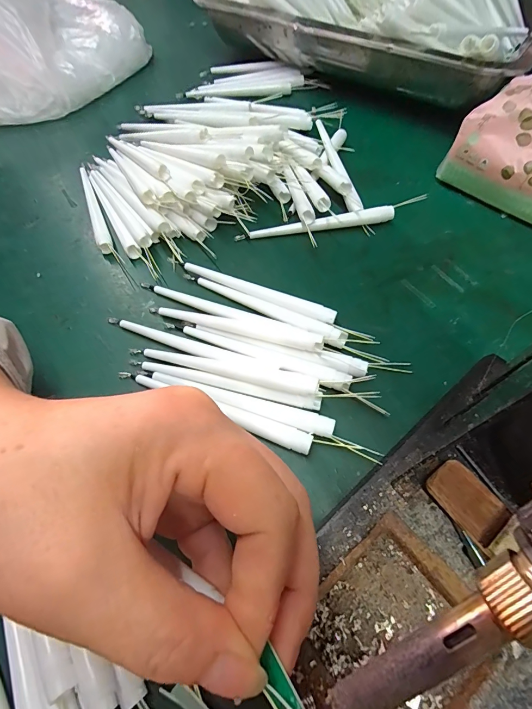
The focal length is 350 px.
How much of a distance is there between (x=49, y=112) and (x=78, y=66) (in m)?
0.062

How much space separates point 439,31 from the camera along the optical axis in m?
0.294

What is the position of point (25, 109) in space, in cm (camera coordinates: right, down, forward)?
(-24.6, -25.1, 35.4)

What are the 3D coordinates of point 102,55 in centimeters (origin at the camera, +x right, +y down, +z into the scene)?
(-18.2, -33.3, 38.4)

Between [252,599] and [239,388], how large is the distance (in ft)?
0.405

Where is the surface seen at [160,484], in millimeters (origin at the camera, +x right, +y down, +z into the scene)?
(-29, 35, 94)

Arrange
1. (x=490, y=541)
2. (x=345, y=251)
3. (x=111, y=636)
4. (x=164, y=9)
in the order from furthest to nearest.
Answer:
(x=164, y=9), (x=345, y=251), (x=490, y=541), (x=111, y=636)

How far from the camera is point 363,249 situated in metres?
0.269

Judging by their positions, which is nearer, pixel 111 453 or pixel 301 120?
pixel 111 453

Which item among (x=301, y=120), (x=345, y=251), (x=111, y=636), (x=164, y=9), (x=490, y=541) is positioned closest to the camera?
(x=111, y=636)

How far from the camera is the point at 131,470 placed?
9.2 cm

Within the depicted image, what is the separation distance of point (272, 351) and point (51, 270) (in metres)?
0.189

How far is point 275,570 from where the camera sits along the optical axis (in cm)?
9.3

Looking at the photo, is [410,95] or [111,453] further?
[410,95]

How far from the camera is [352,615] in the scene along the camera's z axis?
0.512 feet

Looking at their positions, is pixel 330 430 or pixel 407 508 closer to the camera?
pixel 407 508

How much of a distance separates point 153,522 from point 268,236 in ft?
0.751

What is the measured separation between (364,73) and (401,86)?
0.040 meters

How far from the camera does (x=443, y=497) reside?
0.163m

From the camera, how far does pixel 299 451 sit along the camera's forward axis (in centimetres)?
19.0

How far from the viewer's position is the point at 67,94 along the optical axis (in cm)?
36.1

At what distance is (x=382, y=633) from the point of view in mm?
153

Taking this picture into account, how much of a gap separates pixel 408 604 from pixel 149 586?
0.427 ft
